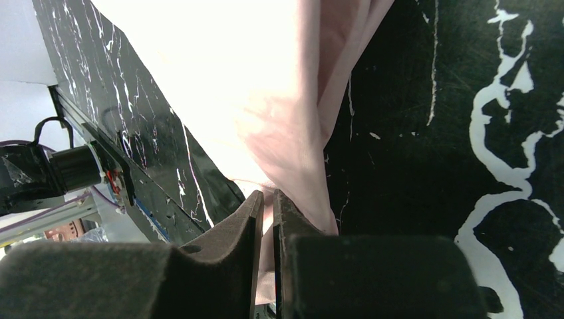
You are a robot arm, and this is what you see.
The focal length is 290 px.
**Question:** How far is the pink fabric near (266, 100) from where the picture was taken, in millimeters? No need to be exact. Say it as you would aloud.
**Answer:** one hundred twenty-six millimetres

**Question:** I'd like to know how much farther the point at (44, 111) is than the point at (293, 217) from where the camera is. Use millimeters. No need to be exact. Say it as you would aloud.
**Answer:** five hundred twenty-four millimetres

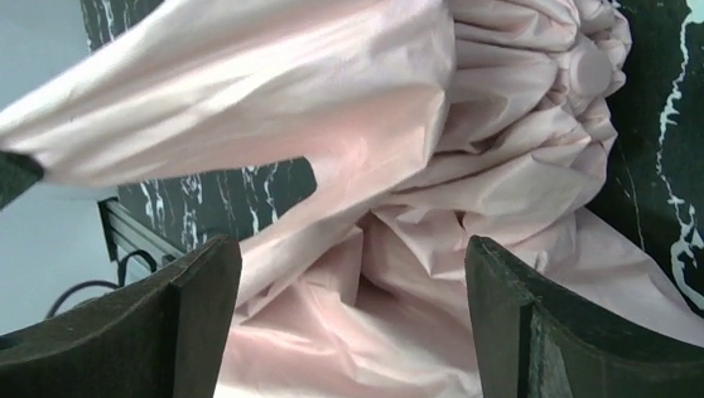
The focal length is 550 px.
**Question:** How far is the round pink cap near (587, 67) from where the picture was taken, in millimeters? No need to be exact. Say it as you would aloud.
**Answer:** one hundred seventy-seven millimetres

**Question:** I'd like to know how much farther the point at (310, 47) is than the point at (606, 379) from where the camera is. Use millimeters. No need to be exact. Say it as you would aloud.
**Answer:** seventy-five millimetres

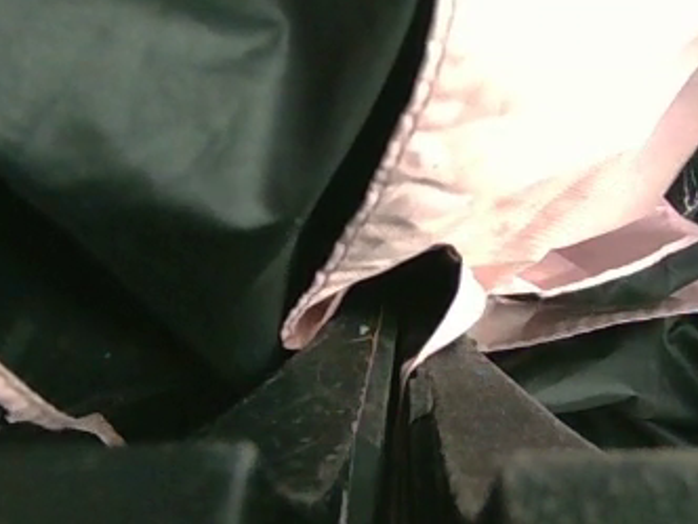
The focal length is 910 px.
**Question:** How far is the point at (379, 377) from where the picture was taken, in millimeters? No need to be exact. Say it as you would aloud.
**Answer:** one hundred two millimetres

